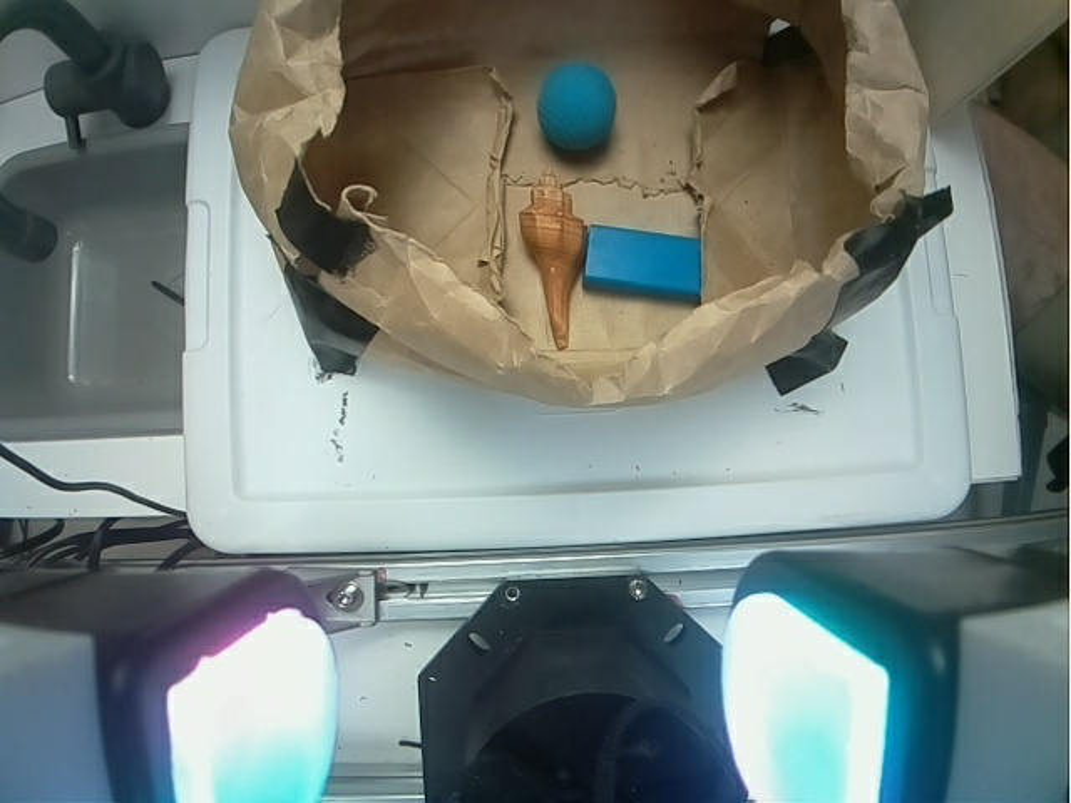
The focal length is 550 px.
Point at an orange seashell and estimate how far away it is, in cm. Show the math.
Location: (551, 248)
Edges: (536, 266), (584, 252)
Size in the image = sqrt((584 - 536)^2 + (266 - 252)^2) = 50 px
Real size: about 2.5 cm
Distance from the camera = focal length * real size / size in the image = 550 * 2.5 / 50 = 27.5 cm
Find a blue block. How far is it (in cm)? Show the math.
Location: (643, 261)
Edges: (586, 257), (702, 272)
Size in the image = sqrt((702 - 586)^2 + (272 - 257)^2) = 117 px
Real size: about 6.0 cm
Distance from the camera = focal length * real size / size in the image = 550 * 6.0 / 117 = 28.2 cm
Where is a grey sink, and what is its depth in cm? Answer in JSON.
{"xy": [84, 286], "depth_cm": 32.5}
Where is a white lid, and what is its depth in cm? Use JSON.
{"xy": [568, 467], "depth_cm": 28.4}
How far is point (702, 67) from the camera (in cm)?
29.8
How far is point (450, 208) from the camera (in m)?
0.293
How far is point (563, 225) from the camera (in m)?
0.268
